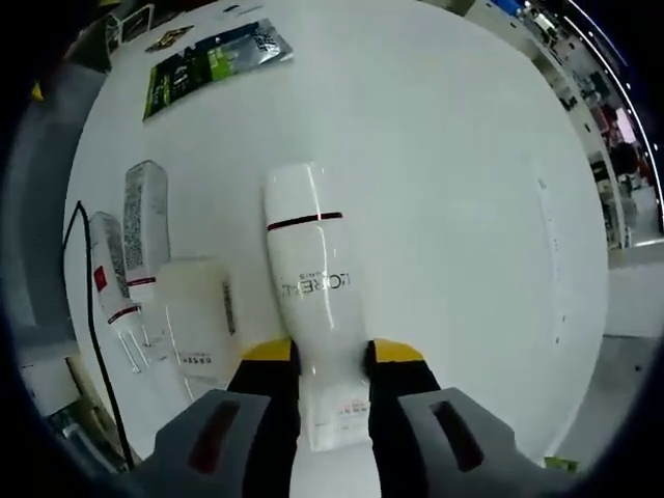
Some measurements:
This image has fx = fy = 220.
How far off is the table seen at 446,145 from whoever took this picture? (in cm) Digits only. 15.9
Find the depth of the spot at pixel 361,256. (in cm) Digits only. 13.9
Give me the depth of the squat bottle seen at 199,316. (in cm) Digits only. 8.8
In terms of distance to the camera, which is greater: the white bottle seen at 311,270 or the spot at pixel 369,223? spot at pixel 369,223
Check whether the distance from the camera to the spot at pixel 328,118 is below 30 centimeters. Yep
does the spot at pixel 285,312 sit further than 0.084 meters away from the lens Yep
